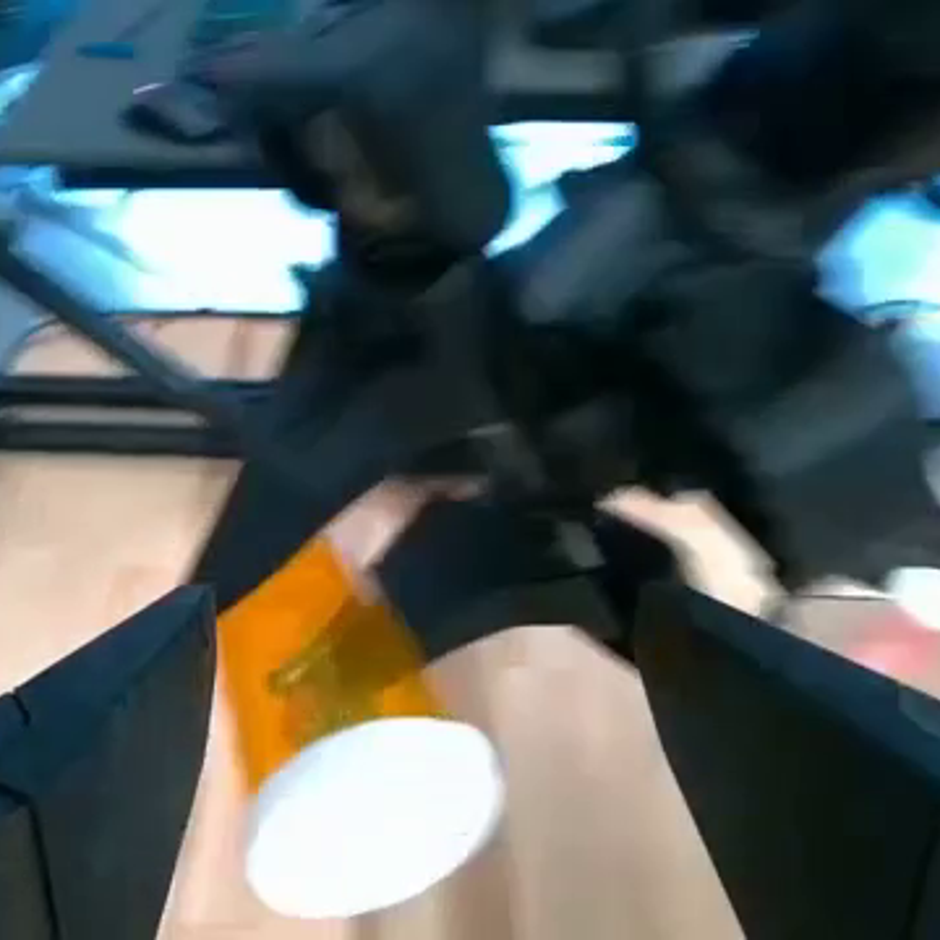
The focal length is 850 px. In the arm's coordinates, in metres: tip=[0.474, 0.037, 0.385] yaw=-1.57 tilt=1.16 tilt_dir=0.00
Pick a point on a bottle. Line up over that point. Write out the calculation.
Bottle: pixel (338, 711)
Spot straight below the gripper: (420, 811)
Gap right in the image: about -0.015 m
Gap up in the image: about 0.014 m
Image right, in the arm's axes = (cos(yaw), sin(yaw)) = (cos(-1.57), sin(-1.57)) = (0.001, -1.000)
Image up, in the arm's axes = (-sin(yaw), cos(yaw)) = (1.000, 0.001)
Move = gap right * image right + gap up * image up = -0.015 * (0.001, -1.000) + 0.014 * (1.000, 0.001) = (0.014, 0.015) m
Goal = tip + move = (0.474, 0.037) + (0.014, 0.015) = (0.488, 0.052) m
Distance to move = sqrt(0.014^2 + 0.015^2) = 0.021 m
Lined up to begin with (within 0.02 m)? 0.021 >= 0.02, so no
